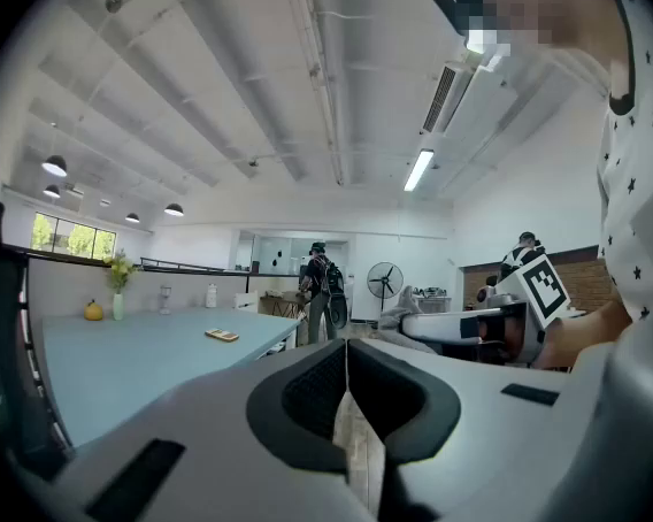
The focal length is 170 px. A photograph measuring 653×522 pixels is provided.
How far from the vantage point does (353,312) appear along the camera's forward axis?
391.4cm

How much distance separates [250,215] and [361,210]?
308.9cm

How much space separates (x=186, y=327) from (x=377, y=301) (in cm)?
368.3

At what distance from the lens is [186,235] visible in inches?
189.10

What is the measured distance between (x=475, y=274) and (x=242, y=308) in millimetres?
4191

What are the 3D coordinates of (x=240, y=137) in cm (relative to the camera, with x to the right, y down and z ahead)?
(-189.7, -262.6, 307.3)

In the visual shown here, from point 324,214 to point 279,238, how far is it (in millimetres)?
1930

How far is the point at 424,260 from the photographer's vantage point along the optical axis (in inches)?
147.78

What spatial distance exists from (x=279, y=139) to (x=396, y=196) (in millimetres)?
3022

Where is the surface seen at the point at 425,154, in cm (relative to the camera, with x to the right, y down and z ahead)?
(136.4, -148.8, 193.8)

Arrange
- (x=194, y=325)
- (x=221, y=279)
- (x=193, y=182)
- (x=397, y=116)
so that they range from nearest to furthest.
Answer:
1. (x=194, y=325)
2. (x=221, y=279)
3. (x=397, y=116)
4. (x=193, y=182)

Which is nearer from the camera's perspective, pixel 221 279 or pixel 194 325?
pixel 194 325

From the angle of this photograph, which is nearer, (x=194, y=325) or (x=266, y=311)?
(x=194, y=325)

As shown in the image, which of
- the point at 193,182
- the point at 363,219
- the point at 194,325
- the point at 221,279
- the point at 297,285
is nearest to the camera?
the point at 194,325

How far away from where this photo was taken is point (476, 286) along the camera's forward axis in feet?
9.42

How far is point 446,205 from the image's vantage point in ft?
12.25

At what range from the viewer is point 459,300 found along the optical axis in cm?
332.3

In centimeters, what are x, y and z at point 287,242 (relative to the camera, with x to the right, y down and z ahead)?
(-122.6, -59.9, 544.8)

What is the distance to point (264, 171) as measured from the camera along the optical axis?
14.384 ft

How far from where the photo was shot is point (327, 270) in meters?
1.96

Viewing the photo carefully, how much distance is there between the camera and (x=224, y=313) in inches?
44.70

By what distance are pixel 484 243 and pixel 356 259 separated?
109.65 inches

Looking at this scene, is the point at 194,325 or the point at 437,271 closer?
the point at 194,325
